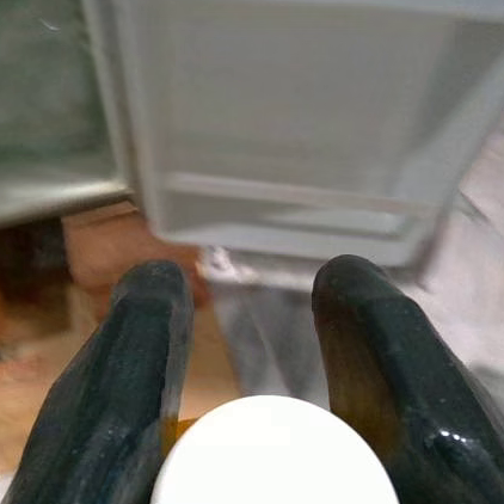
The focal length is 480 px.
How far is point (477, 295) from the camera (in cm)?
95.4
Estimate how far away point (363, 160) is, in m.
0.577
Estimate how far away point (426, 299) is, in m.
0.942
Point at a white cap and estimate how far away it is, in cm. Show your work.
Position in the image: (276, 469)
Edges: (164, 468), (382, 468)
Apparent span = 382 - 164 = 218 px
Actual span ≈ 2.7 cm
Distance = focal length × actual span / apparent span = 480 × 2.7 / 218 = 5.9 cm
